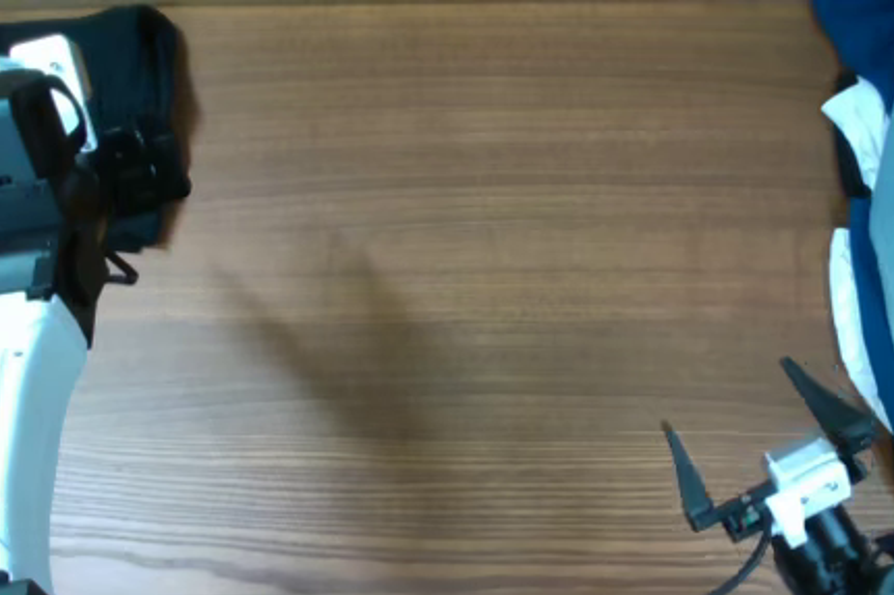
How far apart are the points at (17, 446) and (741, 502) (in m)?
0.450
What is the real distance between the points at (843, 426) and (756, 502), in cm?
7.8
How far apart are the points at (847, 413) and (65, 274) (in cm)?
50.5
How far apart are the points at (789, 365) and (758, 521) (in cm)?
11.6
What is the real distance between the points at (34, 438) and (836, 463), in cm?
52.6
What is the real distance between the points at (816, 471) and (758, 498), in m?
0.067
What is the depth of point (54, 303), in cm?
51.9
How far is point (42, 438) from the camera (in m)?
0.489
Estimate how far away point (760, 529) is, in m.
0.643
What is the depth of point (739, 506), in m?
0.648
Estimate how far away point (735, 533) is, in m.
0.647
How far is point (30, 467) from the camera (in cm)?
46.9
